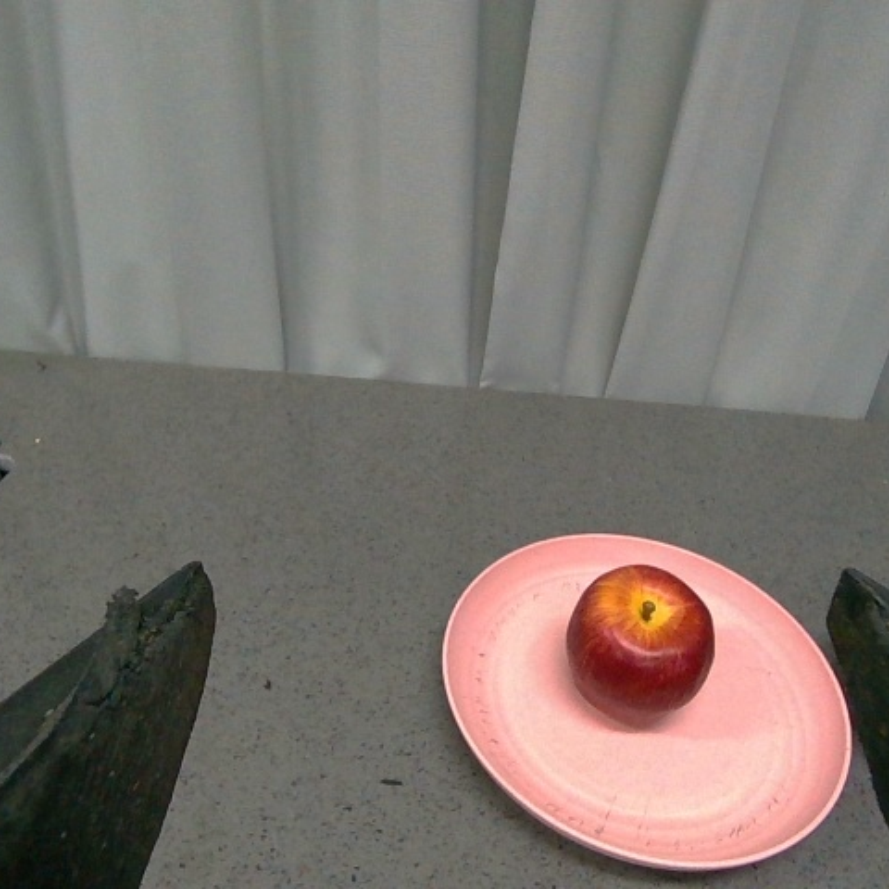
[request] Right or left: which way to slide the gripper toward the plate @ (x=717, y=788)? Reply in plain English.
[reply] The side of the gripper that the plate @ (x=717, y=788) is on is the right.
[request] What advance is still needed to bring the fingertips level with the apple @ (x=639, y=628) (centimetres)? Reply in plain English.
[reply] The axial distance from the jaws to the apple @ (x=639, y=628) is 21.1 cm.
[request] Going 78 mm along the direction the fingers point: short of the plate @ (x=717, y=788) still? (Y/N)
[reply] Y
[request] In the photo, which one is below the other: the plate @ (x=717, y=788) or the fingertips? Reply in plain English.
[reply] In the photo, the plate @ (x=717, y=788) is below the fingertips.
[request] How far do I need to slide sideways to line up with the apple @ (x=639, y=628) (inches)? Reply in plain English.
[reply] The horizontal offset in the image from the tool tip to the apple @ (x=639, y=628) is 3.6 in right.
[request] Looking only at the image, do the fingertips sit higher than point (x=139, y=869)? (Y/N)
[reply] Y.
